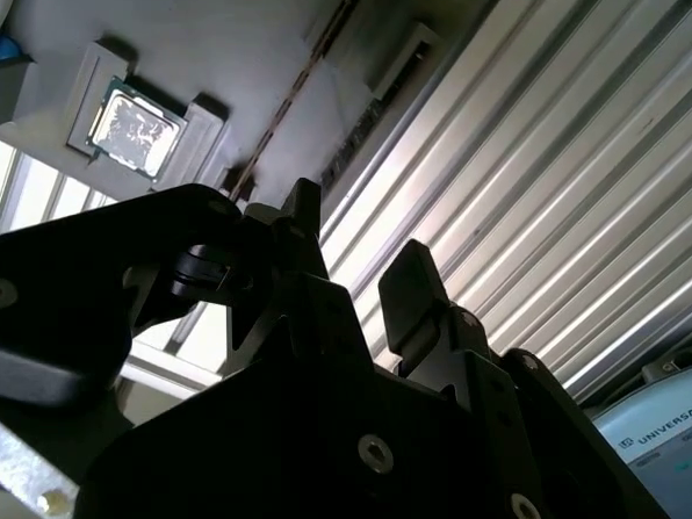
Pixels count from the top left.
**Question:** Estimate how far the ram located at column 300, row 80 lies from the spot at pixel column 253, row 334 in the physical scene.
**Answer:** 152 millimetres.

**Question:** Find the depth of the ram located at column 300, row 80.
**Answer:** 214 millimetres.

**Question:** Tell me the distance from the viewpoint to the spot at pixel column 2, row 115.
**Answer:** 204 millimetres.

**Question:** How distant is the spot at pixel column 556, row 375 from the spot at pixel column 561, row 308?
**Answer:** 62 millimetres.

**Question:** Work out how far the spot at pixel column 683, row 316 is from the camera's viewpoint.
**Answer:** 312 millimetres.

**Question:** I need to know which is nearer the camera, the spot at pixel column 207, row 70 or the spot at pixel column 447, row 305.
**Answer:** The spot at pixel column 447, row 305.

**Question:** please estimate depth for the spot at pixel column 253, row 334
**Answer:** 100 millimetres.

